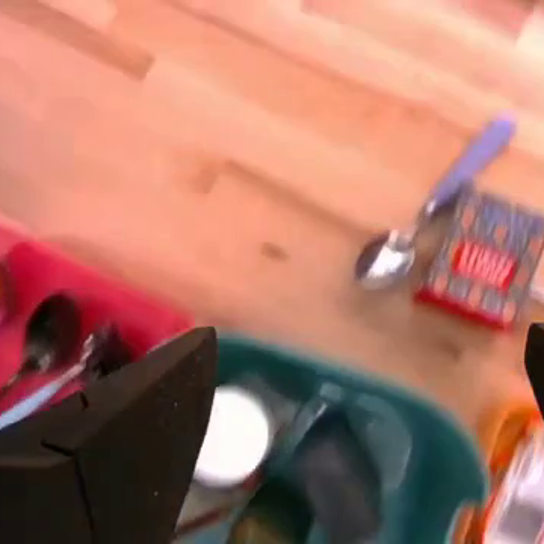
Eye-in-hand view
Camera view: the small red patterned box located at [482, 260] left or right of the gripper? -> Right.
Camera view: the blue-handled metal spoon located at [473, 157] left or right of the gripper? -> Right.
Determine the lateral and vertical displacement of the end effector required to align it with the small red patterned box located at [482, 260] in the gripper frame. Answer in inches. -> 3.2 in to the right; 1.9 in down.
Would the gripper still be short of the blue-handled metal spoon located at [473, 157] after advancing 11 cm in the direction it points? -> Yes.
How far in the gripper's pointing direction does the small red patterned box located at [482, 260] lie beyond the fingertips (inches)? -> Around 7.7 in.
